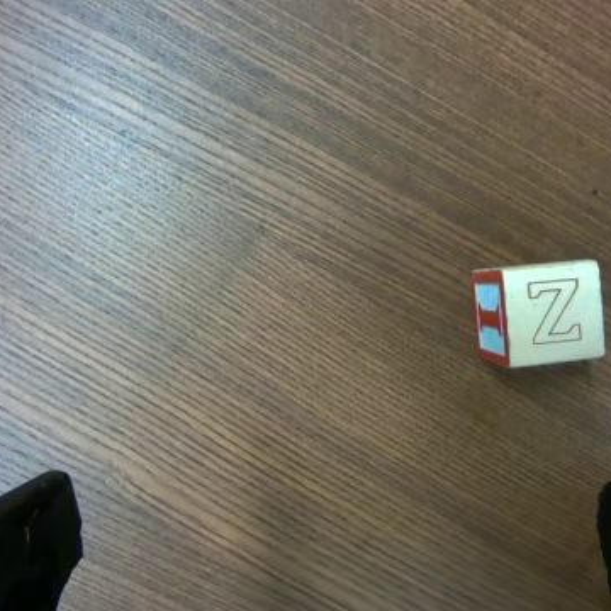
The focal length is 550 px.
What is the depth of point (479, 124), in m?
0.191
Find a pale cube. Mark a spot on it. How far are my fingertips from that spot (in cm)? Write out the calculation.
Where the fingertips would meet: pixel (345, 502), depth ~ 9.5 cm
Pale cube: pixel (538, 299), depth ~ 16.3 cm
Ahead = object depth - fingertip depth = 16.3 - 9.5 = 6.8 cm
Right of the fingertips ~ 5.7 cm
Down from the fingertips ~ -3.6 cm
Straight-line distance = sqrt(ahead**2 + right**2 + down**2) = sqrt(6.8**2 + 5.7**2 + (-3.6)**2) = 9.6 cm
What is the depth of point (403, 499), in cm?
19.3
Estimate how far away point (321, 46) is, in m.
0.186
